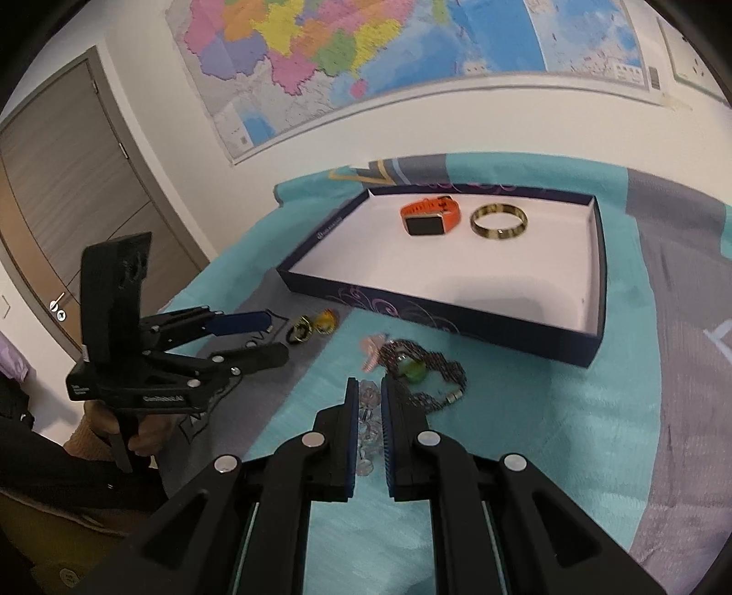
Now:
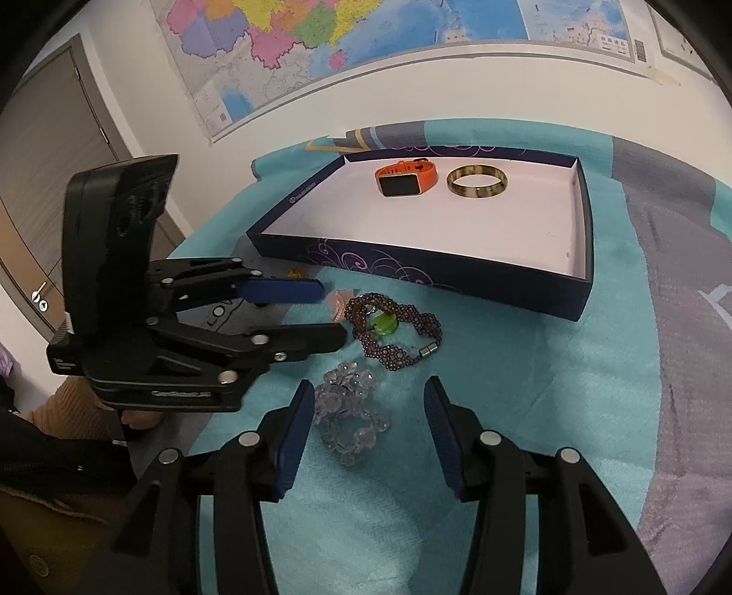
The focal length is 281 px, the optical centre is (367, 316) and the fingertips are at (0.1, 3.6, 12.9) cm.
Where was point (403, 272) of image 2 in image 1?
[431, 321]
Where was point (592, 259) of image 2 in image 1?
[604, 307]
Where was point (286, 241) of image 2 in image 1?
[317, 282]
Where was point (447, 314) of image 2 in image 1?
[471, 361]
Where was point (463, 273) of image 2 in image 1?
[485, 326]
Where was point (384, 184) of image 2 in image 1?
[410, 224]
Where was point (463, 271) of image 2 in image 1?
[486, 324]
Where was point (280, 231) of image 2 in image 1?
[310, 271]
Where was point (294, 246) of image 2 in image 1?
[325, 287]
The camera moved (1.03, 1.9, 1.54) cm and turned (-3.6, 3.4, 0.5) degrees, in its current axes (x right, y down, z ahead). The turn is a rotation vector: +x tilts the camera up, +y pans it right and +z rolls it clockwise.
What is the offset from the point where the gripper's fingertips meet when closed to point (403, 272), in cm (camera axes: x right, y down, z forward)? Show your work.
Match in image 1: (431, 321)
Lens distortion: small
With the camera's turn undone = (431, 321) rotated by (3.6, -3.4, -0.5) degrees = (414, 303)
Parallax in y = 303 - 272 = 31 px
Pixels from centre = 303 - 316 = -13 px
Depth = (focal length * move down - pixels from centre * move ahead) / parallax = (281 * 1.9 - (-13) * 1.54) / 31 = (533.9 - (-20.02)) / 31 = 553.92 / 31 = 17.9 cm
Right of the camera = (x - centre x) * depth / focal length = (403 - 367) * 17.9 / 281 = 2.3 cm
Down from the camera = (y - centre y) * depth / focal length = (272 - 316) * 17.9 / 281 = -2.8 cm
From the fingertips = (right, down, depth) - fingertips = (2.3, -2.8, 17.9) - (0.1, 3.6, 12.9) = (2.2, -6.4, 5.0) cm
Between the fingers? no
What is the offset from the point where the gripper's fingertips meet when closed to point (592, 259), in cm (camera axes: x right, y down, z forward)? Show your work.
Match in image 1: (604, 307)
Lens distortion: too large to triangulate
Estimated depth: about 11.2 cm
Right of the camera: about 12.0 cm
Down from the camera: about -3.0 cm
From the fingertips = (right, down, depth) - fingertips = (12.0, -3.0, 11.2) - (0.1, 3.6, 12.9) = (11.9, -6.6, -1.7) cm
Between the fingers? no
